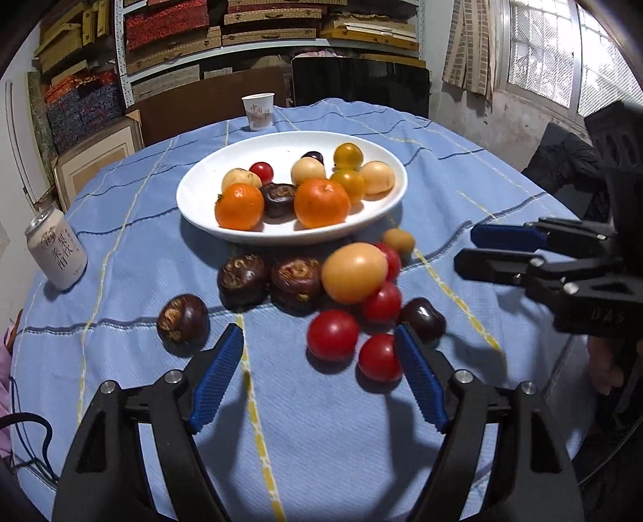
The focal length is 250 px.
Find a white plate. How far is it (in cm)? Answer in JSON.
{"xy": [199, 187], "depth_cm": 26.0}
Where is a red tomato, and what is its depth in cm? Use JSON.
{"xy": [333, 332], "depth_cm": 13.1}
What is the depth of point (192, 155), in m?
0.41
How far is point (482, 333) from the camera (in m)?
0.14
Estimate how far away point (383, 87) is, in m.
1.22
